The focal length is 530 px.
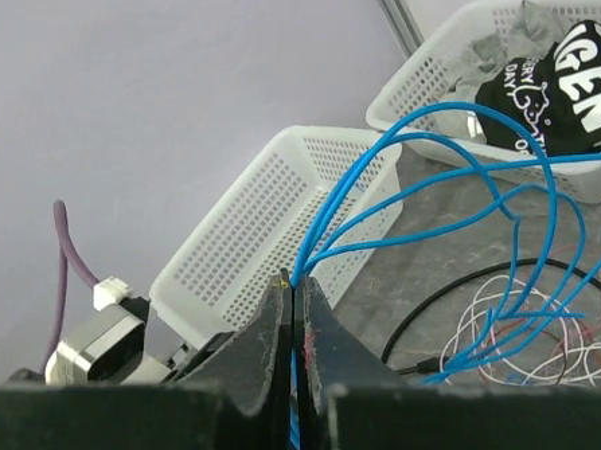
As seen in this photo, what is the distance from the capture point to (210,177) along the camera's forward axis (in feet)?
2.674

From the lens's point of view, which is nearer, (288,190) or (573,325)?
(573,325)

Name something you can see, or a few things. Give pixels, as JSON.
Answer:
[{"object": "blue cable", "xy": [319, 220]}]

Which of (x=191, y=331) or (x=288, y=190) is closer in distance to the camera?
(x=191, y=331)

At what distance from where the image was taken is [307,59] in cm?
84.1

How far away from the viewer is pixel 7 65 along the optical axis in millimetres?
627

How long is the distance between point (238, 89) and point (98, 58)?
0.673ft

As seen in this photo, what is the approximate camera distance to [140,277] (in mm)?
804

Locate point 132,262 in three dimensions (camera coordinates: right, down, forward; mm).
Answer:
(-252, 56, 790)

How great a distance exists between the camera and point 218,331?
76.0cm

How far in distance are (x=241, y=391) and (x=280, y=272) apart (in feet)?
2.315

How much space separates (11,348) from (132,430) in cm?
80.0

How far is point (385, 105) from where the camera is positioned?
2.407 feet

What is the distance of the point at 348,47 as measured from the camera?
0.876 meters

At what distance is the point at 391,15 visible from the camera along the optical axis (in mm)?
889

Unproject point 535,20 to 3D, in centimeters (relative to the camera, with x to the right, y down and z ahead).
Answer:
(29.5, -25.7, 64.8)

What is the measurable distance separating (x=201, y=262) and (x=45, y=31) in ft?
1.205

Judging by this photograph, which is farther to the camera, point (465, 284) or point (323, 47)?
point (323, 47)
